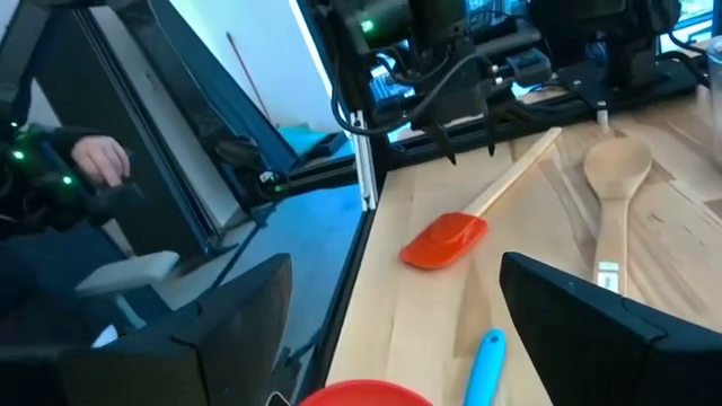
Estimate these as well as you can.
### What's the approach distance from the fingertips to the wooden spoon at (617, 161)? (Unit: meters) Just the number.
0.282

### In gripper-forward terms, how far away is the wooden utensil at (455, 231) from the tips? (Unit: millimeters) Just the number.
247

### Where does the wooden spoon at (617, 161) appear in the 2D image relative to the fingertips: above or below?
above

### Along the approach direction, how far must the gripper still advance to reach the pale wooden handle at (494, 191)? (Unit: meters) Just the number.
0.308

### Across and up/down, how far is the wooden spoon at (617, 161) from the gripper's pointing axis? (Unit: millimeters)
256 to the right, 39 down

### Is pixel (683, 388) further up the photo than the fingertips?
no

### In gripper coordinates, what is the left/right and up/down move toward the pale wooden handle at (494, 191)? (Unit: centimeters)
13.7 to the right, 8.1 down

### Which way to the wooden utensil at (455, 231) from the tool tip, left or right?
right

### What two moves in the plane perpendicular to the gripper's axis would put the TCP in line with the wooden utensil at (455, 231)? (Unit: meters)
0.080 to the right, 0.105 down

